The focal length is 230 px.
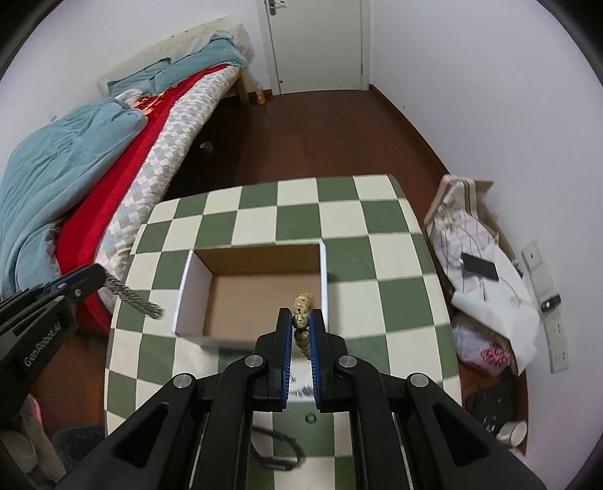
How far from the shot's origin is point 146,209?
1.600ft

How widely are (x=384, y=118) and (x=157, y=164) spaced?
1.544 metres

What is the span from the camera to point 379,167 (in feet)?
3.596

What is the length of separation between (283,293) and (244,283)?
0.060 m

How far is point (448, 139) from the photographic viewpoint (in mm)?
864

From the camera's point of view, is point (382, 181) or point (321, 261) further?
point (382, 181)

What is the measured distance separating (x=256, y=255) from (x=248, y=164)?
3.432 feet

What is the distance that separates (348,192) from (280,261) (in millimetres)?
196

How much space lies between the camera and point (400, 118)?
1.333 m

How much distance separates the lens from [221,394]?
2.22 inches

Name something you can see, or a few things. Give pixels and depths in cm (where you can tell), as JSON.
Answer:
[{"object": "shiny metal chain", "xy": [133, 295]}, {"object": "glossy checked tablecloth", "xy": [377, 210], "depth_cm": 38.1}, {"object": "open white cardboard box", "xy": [324, 276], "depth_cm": 25.0}, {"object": "green-and-cream checkered table", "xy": [380, 298], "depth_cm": 30.1}]

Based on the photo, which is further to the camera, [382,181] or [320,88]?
[320,88]

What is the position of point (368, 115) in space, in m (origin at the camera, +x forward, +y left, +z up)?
(1.430, -0.507, 1.035)

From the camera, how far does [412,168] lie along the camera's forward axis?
1089 millimetres

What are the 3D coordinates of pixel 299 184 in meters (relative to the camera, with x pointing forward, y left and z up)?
(0.432, 0.001, 0.138)

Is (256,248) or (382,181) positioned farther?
(382,181)

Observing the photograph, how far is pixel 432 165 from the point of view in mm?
1093

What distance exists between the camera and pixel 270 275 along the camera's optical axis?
33.3 cm
